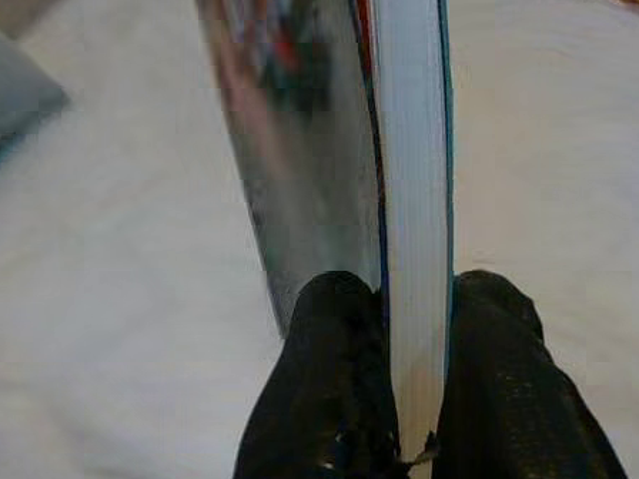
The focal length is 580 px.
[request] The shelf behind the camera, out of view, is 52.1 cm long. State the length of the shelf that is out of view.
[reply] The shelf is 52.1 cm long.
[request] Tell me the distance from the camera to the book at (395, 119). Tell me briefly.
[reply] Its depth is about 6.8 cm.
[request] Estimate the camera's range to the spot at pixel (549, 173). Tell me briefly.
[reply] Depth: 41.7 cm.
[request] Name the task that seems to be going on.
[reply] Picking up or placing a book
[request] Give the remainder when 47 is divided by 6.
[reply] The remainder when 47 is divided by 6 is 5.
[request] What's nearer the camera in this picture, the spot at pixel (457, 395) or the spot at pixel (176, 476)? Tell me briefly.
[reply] Should be the spot at pixel (457, 395).
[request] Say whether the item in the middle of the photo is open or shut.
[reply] Shut
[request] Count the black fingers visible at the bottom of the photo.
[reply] Two
